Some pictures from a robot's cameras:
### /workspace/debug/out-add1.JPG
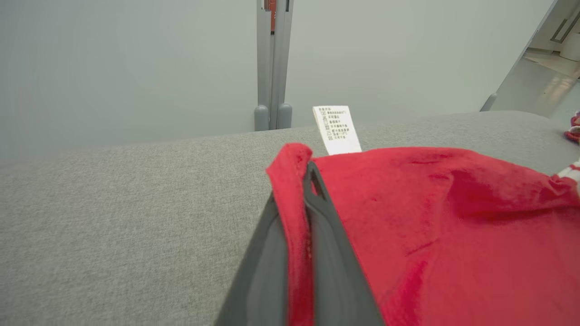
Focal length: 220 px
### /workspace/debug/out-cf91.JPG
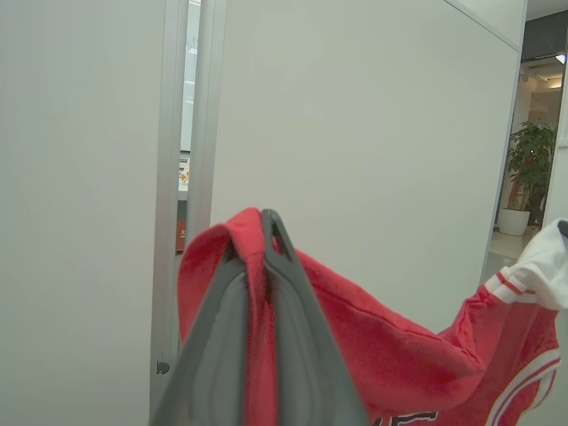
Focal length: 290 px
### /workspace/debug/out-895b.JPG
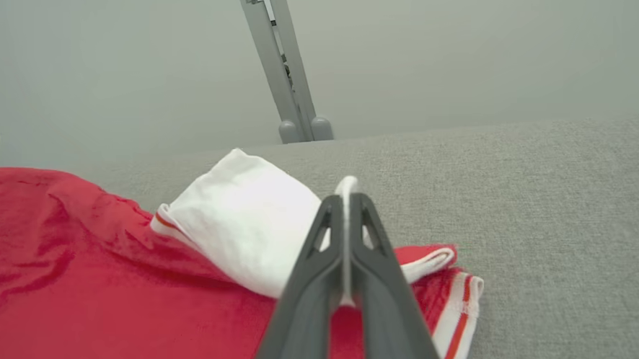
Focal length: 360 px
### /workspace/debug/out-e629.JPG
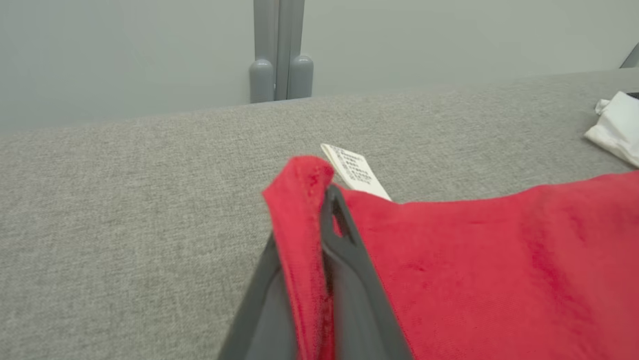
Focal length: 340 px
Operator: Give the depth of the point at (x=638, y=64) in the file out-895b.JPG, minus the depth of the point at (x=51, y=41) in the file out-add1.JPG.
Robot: 15.9 cm
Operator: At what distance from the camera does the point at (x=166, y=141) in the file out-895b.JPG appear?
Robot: ~83.6 cm
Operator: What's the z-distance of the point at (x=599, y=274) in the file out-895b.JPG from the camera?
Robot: ~17.7 cm
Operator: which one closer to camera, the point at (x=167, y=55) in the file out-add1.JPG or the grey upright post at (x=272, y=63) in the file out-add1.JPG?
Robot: the point at (x=167, y=55) in the file out-add1.JPG
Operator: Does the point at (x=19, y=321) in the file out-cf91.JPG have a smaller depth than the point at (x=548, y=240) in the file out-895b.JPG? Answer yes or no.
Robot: no
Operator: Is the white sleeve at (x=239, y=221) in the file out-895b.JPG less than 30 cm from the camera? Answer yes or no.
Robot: yes
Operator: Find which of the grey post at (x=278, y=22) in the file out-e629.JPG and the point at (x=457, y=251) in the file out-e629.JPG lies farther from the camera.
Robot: the grey post at (x=278, y=22) in the file out-e629.JPG
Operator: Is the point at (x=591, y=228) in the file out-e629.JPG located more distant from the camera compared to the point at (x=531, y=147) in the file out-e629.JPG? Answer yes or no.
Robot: no
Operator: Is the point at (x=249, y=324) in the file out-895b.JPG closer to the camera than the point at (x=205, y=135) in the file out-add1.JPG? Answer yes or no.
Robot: yes
